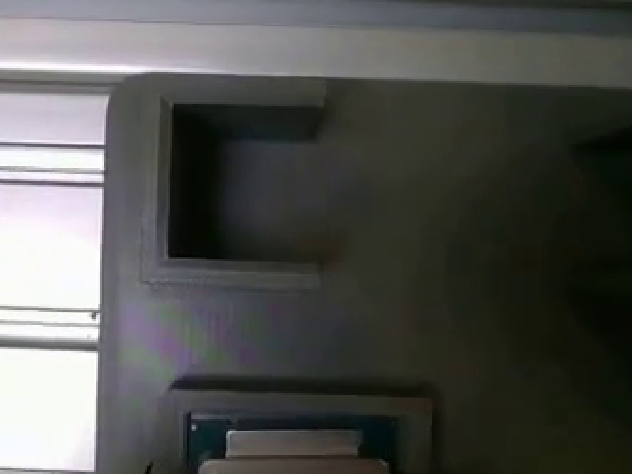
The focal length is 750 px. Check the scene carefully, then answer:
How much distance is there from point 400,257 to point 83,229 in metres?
0.075

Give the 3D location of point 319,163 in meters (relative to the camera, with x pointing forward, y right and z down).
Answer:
(0.174, 0.000, -0.017)

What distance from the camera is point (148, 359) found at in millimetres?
168

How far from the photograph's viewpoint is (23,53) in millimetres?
175

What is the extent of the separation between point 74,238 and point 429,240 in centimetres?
8.4

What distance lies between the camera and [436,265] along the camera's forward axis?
17.6cm

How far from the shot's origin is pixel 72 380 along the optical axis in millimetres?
174

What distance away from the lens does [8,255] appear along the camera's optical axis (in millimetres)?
173

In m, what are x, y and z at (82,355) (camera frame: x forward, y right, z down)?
(0.174, -0.056, 0.029)

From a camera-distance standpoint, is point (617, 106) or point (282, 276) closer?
point (282, 276)

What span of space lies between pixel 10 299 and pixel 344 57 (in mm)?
99

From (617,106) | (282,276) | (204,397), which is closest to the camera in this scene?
(282,276)

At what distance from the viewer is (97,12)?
0.178 meters

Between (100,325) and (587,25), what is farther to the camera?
(587,25)

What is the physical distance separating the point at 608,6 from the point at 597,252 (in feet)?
0.195

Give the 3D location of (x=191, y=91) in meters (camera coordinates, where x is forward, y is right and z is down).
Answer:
(0.136, -0.023, -0.026)

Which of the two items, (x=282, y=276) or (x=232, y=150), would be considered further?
(x=232, y=150)

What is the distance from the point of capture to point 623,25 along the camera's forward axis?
189mm

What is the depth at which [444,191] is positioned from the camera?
17.7 cm

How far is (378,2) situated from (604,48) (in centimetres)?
5.4

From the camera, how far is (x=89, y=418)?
6.87 inches

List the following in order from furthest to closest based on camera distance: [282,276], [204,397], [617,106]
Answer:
1. [617,106]
2. [204,397]
3. [282,276]

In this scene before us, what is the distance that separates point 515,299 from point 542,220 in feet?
0.063
